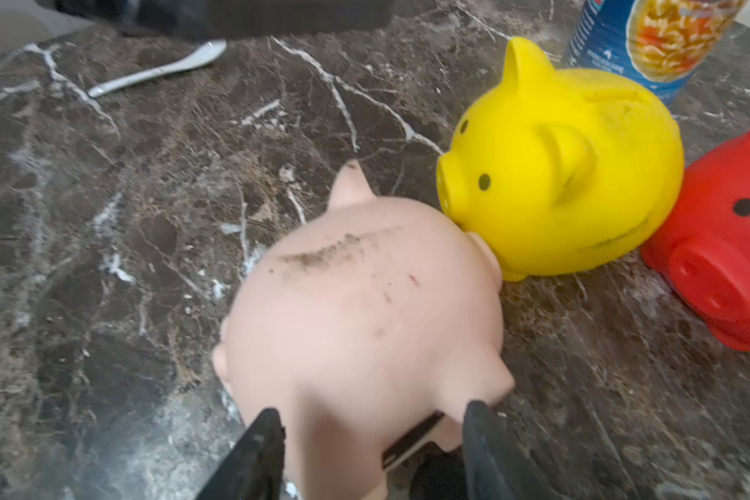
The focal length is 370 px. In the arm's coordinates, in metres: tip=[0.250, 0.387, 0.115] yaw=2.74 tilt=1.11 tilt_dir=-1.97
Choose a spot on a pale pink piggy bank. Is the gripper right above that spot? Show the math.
Pale pink piggy bank: pixel (361, 329)
Spot straight below the gripper: (375, 440)
Gap right in the picture ≈ -0.005 m
Gap up in the picture ≈ 0.026 m
Picture right, in the arm's axes = (cos(yaw), sin(yaw)) = (cos(2.74), sin(2.74)) = (-0.920, 0.391)
Picture up, in the arm's axes = (-sin(yaw), cos(yaw)) = (-0.391, -0.920)
Move = gap right × picture right + gap up × picture up = -0.005 × (-0.920, 0.391) + 0.026 × (-0.391, -0.920) = (-0.006, -0.026) m
Target = tip + move = (0.250, 0.387) + (-0.006, -0.026) = (0.244, 0.361) m
Distance to move = √((-0.006)² + (-0.026)²) = 0.027 m
Lined up (within 0.02 m)? 0.027 ≥ 0.02, so no
